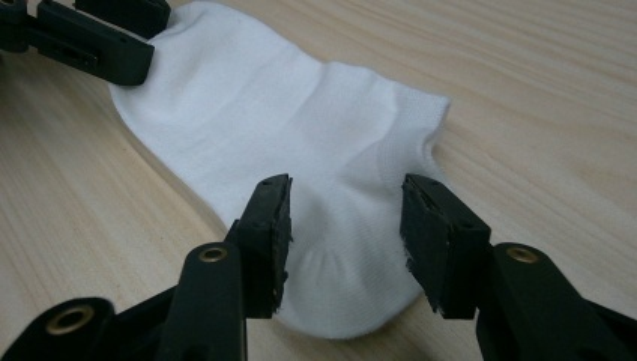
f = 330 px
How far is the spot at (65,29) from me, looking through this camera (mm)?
Approx. 130 millimeters.

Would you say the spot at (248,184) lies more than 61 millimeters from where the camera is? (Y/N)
Y.

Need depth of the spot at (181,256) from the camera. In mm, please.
Approx. 121 millimeters.

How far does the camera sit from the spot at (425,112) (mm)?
Approx. 100 millimeters.

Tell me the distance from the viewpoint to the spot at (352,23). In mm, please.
Approx. 170 millimeters.

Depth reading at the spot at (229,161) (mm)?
Approx. 120 millimeters.

